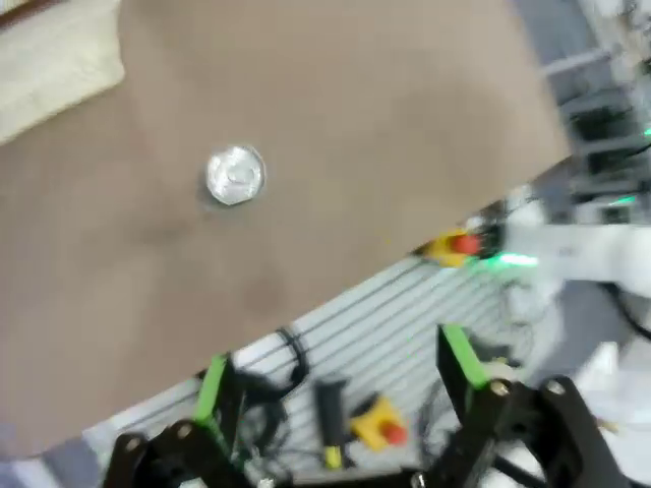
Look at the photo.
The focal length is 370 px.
Question: Identify whichever of the surface at <543, 108> and the surface at <573, 441> lies farther from the camera.
Answer: I think the surface at <543, 108>.

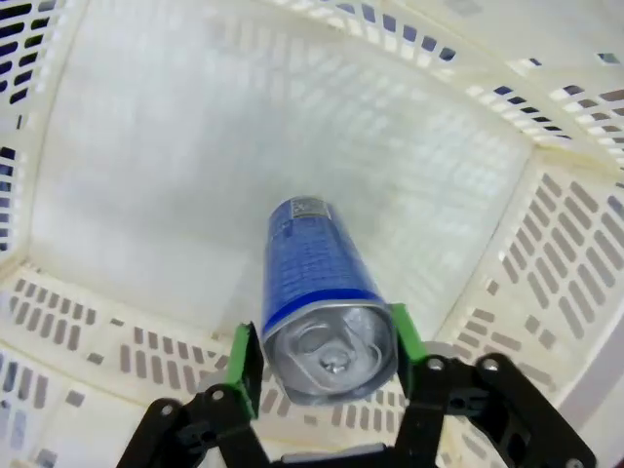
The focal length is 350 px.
Question: Identify whichever of the surface at <181, 431> and the surface at <86, 117> lies farther from the camera.
Answer: I think the surface at <86, 117>.

